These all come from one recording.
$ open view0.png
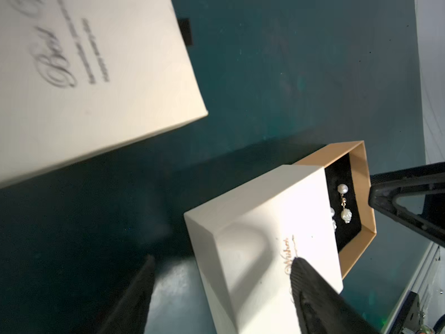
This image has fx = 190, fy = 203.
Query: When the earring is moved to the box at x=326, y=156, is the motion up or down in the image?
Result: up
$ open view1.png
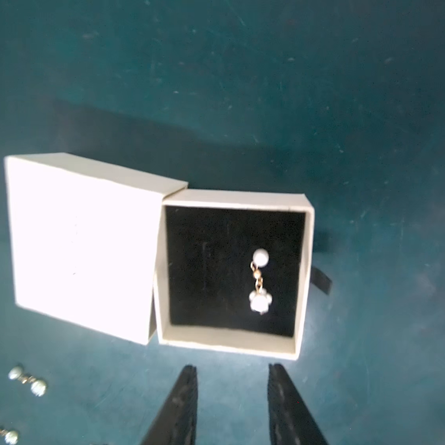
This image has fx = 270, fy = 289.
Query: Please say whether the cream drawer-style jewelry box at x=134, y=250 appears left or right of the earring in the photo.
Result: left
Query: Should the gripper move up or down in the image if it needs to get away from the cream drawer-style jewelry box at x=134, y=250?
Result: down
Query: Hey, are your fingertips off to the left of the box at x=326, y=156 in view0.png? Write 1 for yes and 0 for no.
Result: 1
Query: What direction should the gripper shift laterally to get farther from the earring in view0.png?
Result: left
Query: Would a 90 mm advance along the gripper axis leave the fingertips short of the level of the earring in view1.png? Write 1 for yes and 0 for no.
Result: 0
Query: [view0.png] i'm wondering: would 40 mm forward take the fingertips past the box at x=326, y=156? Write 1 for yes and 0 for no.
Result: 0
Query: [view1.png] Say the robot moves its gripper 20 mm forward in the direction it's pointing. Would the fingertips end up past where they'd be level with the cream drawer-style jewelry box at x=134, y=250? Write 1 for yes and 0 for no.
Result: 0
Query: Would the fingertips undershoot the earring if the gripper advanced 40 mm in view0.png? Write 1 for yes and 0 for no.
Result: 1
